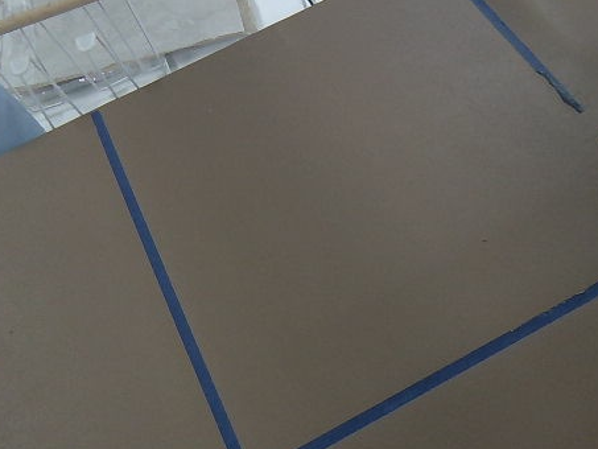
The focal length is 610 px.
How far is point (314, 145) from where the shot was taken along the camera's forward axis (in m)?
0.58

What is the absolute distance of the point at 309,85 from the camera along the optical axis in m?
0.62

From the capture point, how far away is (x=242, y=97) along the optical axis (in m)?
0.62

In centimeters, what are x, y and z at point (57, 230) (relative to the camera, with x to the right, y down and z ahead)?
(-22.7, 0.6, 58.7)

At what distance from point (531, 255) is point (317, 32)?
319 mm

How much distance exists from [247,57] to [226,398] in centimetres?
34.8

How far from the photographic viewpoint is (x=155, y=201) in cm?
58.4

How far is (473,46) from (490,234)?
20.5 centimetres

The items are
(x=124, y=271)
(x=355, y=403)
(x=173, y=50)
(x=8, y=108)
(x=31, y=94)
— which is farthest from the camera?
(x=173, y=50)

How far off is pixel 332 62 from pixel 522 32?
190 mm

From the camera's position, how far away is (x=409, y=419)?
463 millimetres

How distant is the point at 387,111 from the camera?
58.8 cm

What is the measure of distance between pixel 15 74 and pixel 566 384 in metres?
0.68

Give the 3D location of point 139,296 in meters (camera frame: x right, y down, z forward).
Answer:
(-0.140, 0.063, 0.544)

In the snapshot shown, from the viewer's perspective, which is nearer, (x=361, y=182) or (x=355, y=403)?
(x=355, y=403)

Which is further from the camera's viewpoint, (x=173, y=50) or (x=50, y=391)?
(x=173, y=50)

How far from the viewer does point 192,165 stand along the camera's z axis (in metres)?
0.60

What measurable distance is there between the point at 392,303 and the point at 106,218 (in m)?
0.28

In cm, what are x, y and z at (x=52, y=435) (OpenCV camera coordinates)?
(-20.0, 17.0, 50.1)

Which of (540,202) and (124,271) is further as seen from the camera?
(124,271)

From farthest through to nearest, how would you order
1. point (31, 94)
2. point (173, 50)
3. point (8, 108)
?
1. point (173, 50)
2. point (31, 94)
3. point (8, 108)

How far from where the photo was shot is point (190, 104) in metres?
0.63

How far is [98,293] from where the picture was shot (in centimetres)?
55.1
